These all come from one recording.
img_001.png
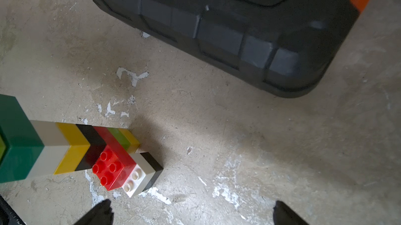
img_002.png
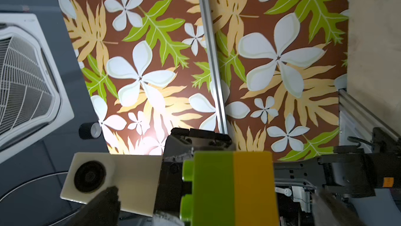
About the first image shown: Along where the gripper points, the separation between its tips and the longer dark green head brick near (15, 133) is 36 mm.
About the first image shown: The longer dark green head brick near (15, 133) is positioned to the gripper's left.
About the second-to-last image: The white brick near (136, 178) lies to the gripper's left.
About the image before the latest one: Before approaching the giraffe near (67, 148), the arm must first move 103 mm to the left and 2 mm up.
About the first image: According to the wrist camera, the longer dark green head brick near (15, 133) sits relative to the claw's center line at 25 mm up.
